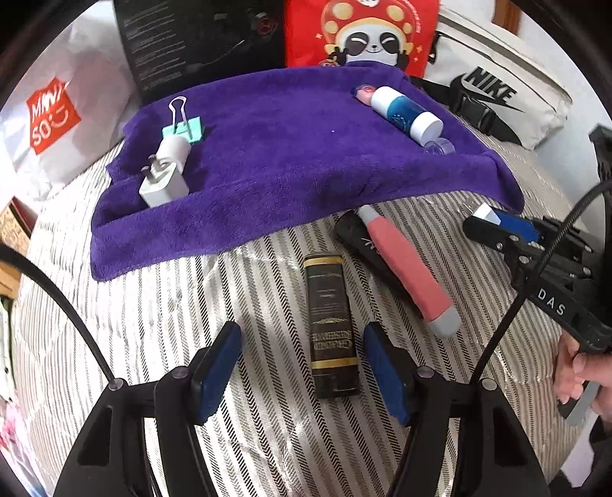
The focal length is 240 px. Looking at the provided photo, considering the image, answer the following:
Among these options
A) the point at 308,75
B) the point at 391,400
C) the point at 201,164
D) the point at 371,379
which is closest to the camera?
the point at 391,400

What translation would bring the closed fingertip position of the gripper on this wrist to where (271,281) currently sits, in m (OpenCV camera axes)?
(-0.017, -0.025, 0.005)

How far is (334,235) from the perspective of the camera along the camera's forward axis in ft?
0.486

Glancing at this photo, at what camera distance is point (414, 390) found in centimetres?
6.6

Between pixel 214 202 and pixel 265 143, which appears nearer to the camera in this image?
pixel 214 202

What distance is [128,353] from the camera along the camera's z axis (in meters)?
0.114

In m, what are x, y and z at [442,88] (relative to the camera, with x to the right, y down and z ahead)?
(0.232, -0.291, 0.250)

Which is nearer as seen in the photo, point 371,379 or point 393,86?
point 371,379

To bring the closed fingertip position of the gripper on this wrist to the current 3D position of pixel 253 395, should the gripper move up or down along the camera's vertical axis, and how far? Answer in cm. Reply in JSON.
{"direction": "down", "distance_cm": 3.4}

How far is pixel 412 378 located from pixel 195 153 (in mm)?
230

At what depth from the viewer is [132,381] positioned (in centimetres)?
10.6

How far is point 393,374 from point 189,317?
0.371ft

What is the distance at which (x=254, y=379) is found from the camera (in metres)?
0.111

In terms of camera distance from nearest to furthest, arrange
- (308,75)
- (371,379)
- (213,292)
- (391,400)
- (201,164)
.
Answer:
(391,400)
(371,379)
(213,292)
(201,164)
(308,75)

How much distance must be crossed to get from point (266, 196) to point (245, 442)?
0.444 ft

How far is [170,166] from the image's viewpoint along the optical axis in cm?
13.8

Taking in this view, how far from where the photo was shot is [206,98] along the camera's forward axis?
208 millimetres

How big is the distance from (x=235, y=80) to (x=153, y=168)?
167 millimetres

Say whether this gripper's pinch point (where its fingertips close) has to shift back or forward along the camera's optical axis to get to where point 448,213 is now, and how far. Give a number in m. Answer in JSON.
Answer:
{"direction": "forward", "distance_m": 0.028}

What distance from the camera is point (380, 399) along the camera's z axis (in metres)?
0.106

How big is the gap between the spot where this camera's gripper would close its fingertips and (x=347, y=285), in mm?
35

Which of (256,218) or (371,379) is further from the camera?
(256,218)

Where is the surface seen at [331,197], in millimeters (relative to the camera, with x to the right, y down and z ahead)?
(18, -42, 139)

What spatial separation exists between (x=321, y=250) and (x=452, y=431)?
0.143 m

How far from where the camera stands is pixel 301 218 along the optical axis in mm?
146

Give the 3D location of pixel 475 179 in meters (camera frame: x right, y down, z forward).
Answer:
(0.154, -0.075, 0.155)

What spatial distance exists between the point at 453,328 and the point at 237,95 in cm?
30.6
